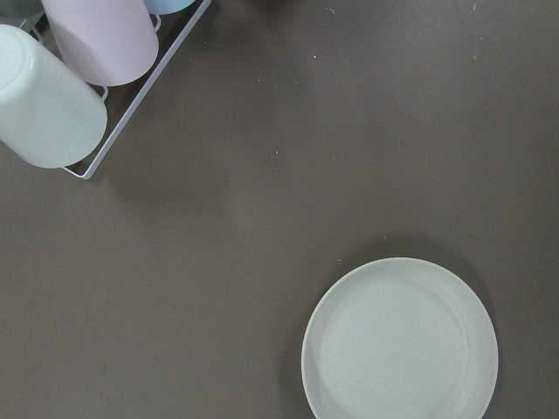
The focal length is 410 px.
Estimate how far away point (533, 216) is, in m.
0.446
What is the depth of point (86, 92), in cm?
30.0
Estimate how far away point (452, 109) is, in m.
0.442
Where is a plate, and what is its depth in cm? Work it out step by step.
Pixel: (400, 340)
Opposite edges: (304, 338), (495, 338)
Size in pixels = 495 - 304 = 191 px
True size ≈ 19.5 cm
Depth = focal length * true size / size in pixels = 410 * 19.5 / 191 = 41.9 cm
